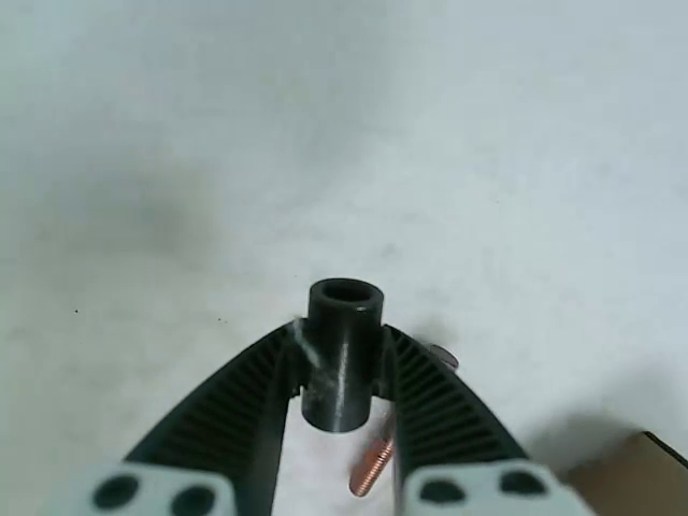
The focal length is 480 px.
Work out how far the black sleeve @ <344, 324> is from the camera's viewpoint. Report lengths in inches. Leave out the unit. 4.6
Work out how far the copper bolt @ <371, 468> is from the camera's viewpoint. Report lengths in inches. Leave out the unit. 7.7
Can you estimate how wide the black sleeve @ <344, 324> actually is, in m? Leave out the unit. 0.019
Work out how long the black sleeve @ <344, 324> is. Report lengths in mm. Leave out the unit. 40
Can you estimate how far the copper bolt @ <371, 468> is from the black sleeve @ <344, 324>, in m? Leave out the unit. 0.104
